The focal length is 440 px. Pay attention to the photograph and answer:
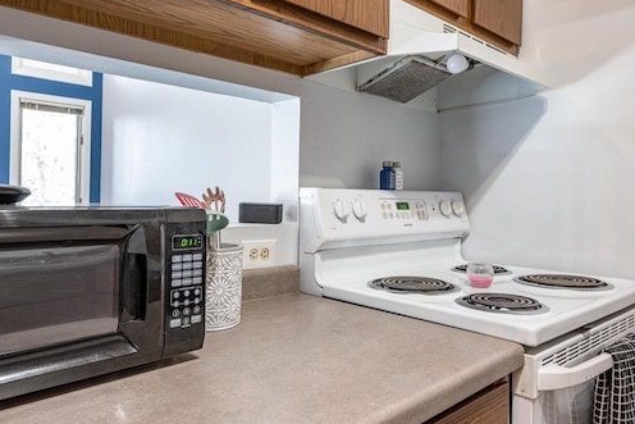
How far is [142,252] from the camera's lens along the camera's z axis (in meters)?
0.72

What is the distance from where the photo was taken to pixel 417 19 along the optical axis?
1285mm

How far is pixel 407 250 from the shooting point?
66.6 inches

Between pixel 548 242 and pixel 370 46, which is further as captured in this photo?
pixel 548 242

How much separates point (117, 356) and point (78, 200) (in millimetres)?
3709

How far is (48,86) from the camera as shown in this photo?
3.65m

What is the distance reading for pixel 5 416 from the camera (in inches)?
21.7

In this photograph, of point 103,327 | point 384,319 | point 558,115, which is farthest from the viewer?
point 558,115

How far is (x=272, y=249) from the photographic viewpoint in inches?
53.0

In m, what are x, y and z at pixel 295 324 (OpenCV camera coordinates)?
(-0.05, 0.26, 1.03)

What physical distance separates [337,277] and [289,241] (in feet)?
0.63

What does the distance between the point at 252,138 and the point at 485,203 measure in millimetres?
997

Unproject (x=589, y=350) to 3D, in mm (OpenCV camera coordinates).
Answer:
(641, 328, 1105)

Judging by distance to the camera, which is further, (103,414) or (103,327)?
(103,327)

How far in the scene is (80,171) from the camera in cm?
387

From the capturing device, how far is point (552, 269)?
67.6 inches

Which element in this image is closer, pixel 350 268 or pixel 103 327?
pixel 103 327

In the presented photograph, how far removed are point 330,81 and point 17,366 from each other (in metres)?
1.23

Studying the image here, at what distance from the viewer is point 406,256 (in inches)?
66.1

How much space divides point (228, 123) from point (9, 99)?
2590 mm

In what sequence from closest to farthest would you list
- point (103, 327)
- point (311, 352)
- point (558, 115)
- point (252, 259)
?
point (103, 327) → point (311, 352) → point (252, 259) → point (558, 115)

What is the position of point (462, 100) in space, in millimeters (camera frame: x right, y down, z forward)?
(620, -480, 1971)

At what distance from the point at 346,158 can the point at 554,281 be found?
0.77 m
